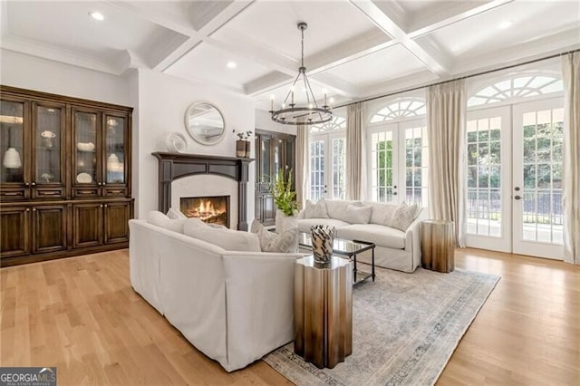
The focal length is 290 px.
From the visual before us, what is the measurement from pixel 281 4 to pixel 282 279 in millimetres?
2929

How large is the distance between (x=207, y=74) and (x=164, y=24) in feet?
6.50

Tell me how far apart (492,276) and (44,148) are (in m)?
6.35

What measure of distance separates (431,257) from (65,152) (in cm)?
550

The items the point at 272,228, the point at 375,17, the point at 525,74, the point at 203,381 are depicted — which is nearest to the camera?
the point at 203,381

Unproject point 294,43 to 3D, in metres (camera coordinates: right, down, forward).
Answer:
(0.07, -2.13, 4.13)

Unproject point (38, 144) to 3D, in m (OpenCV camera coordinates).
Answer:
(-3.64, -0.70, 4.18)

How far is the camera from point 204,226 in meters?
2.32

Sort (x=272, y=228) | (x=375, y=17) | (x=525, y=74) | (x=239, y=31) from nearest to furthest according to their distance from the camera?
(x=375, y=17)
(x=239, y=31)
(x=525, y=74)
(x=272, y=228)

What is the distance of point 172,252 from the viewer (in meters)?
2.30

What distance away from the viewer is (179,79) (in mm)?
5203

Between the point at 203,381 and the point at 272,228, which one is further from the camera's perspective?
the point at 272,228

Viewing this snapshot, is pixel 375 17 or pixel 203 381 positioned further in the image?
pixel 375 17

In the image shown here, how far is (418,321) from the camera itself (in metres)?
2.44

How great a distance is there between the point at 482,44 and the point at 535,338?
158 inches

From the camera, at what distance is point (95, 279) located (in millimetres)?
3441

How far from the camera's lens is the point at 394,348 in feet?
6.73

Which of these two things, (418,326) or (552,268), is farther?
(552,268)

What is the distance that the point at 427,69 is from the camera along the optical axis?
5098mm

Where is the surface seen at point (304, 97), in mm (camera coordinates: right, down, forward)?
(349, -2235, 6754)

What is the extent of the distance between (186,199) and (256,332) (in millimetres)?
4018

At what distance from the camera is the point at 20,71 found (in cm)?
406

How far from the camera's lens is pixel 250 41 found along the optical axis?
4027 mm
